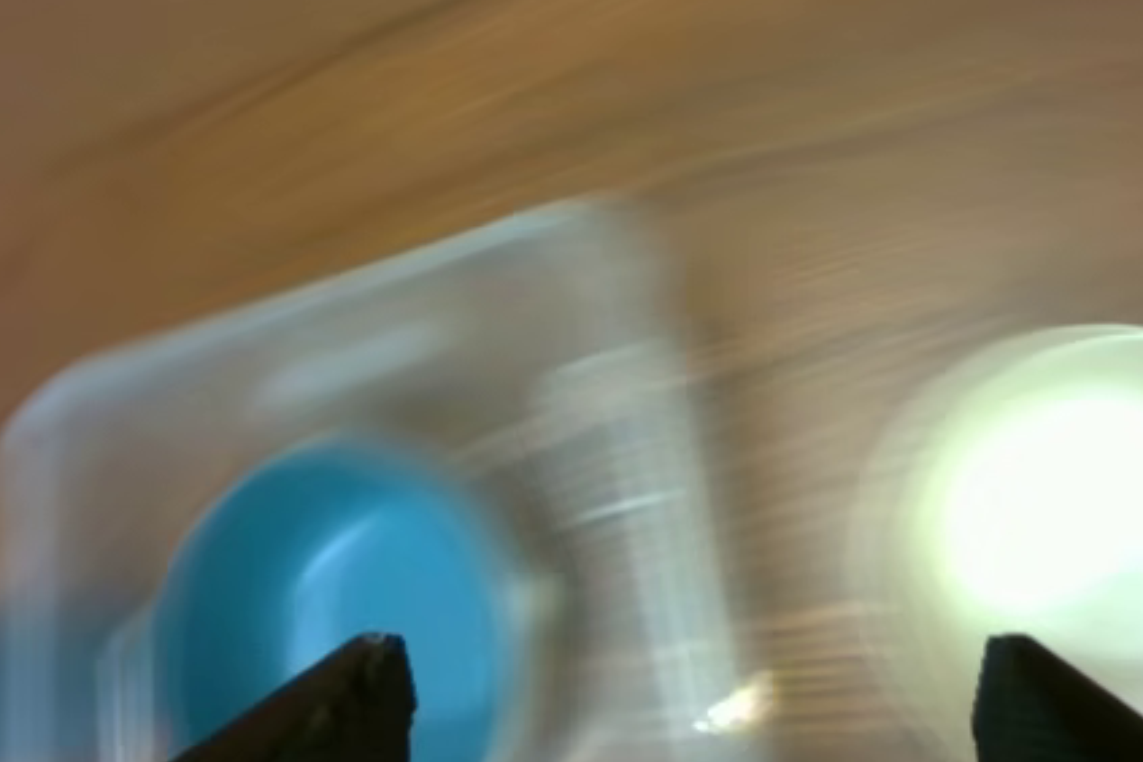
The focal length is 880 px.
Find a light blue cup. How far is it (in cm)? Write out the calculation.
Location: (341, 547)
Edges: (185, 543), (508, 707)
Span in the image = √((508 - 185)² + (707 - 543)²) = 362 px
Real span ≈ 15.9 cm
Depth = focal length · real span / span in the image = 880 · 15.9 / 362 = 38.7 cm
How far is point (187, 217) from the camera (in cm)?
53.4
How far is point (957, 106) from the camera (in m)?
0.41
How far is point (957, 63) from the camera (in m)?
0.41
